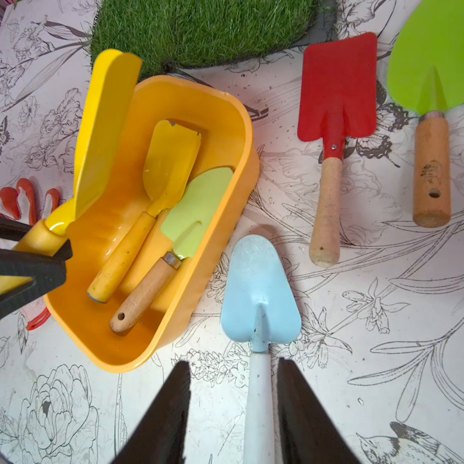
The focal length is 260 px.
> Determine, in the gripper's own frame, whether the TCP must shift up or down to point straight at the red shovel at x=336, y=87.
Up
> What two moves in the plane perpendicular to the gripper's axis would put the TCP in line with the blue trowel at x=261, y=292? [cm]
Right: 2.4cm, down: 6.8cm
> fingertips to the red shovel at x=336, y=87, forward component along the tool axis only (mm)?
Approximately 210mm
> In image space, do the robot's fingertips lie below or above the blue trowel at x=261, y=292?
Below
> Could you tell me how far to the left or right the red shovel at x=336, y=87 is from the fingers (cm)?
Right: 9.4cm
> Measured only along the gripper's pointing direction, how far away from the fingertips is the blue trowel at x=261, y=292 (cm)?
Approximately 12.5cm
